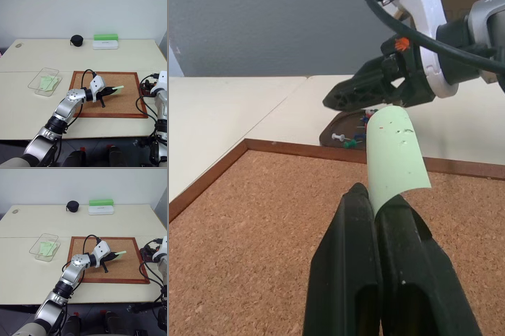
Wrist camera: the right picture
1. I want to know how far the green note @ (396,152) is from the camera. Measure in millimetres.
Approximately 87 mm
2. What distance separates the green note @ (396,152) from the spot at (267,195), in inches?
Approximately 7.0 in
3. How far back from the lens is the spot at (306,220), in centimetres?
Approximately 21.5 cm
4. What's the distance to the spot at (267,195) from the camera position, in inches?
Approximately 9.7 in
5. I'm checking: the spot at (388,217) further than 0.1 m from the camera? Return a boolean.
False
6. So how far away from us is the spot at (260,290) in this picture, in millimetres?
Approximately 171 mm
